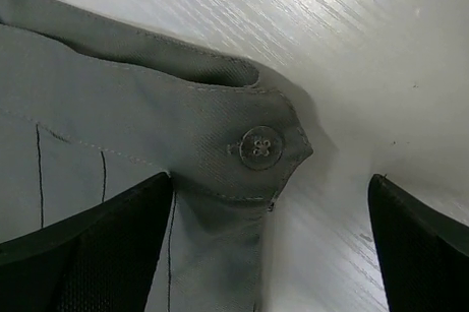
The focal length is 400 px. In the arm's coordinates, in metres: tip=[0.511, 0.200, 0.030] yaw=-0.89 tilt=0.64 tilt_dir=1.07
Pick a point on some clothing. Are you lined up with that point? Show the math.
Clothing: at (77, 104)
Going straight down, the gripper lands at: (269, 182)
Error right in the image ≈ -0.082 m
Error up in the image ≈ 0.025 m
Image right, in the arm's axes = (cos(yaw), sin(yaw)) = (cos(-0.89), sin(-0.89)) = (0.629, -0.777)
Image up, in the arm's axes = (-sin(yaw), cos(yaw)) = (0.777, 0.629)
Move = error right × image right + error up × image up = -0.082 × (0.629, -0.777) + 0.025 × (0.777, 0.629) = (-0.032, 0.079) m
Goal = tip + move = (0.511, 0.200) + (-0.032, 0.079) = (0.479, 0.279) m
Distance to move = √((-0.032)² + 0.079²) = 0.085 m
Lined up (within 0.02 m)? 0.085 ≥ 0.02, so no
